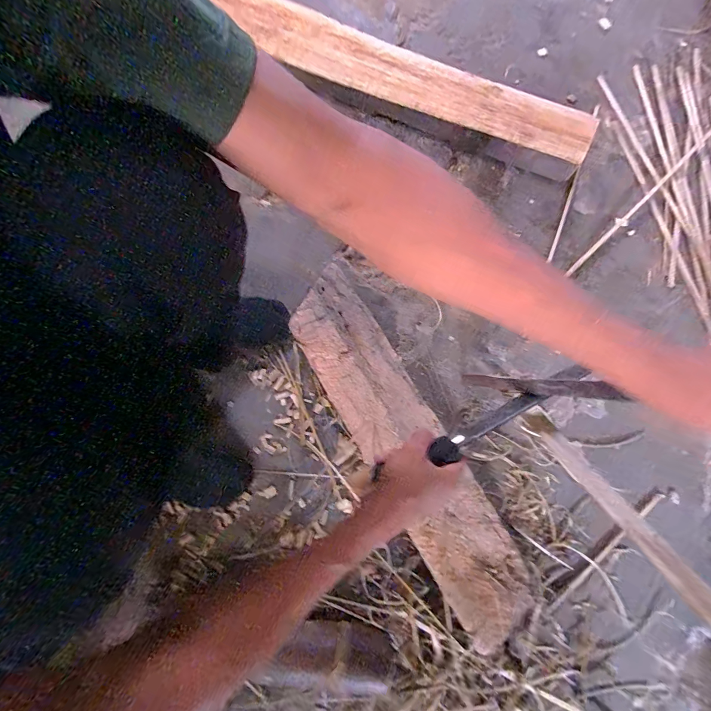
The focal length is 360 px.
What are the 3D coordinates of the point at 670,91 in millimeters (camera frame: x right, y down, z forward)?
(588, -493, 666)

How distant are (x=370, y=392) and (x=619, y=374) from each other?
0.33 m

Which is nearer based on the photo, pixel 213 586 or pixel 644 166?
pixel 213 586

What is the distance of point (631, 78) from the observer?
2.221 ft

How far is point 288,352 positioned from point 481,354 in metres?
0.31

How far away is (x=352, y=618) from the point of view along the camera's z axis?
1.599ft

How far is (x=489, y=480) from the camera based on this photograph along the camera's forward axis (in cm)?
54.2

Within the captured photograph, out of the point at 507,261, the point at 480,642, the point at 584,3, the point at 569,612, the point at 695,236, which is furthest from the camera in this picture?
the point at 584,3

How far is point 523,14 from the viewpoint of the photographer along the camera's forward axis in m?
0.72

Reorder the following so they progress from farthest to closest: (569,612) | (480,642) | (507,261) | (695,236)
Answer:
(695,236), (569,612), (480,642), (507,261)

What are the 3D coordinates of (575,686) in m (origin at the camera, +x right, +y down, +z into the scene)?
(0.301, 0.453, 0.488)

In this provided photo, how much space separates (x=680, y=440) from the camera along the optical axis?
55.1 centimetres

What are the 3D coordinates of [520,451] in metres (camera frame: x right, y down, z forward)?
(0.255, 0.149, 0.550)

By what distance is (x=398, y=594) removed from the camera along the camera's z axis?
48.7 centimetres

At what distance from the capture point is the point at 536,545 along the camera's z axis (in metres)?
0.52

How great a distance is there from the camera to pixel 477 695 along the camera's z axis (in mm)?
471

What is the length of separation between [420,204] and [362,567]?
0.50 meters

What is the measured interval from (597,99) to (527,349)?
52.7cm

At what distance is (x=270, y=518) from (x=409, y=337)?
0.35 meters

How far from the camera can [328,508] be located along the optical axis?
53.2 centimetres

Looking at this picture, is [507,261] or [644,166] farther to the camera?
[644,166]

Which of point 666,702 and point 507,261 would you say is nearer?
point 507,261

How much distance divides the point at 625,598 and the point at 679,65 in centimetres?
92.4
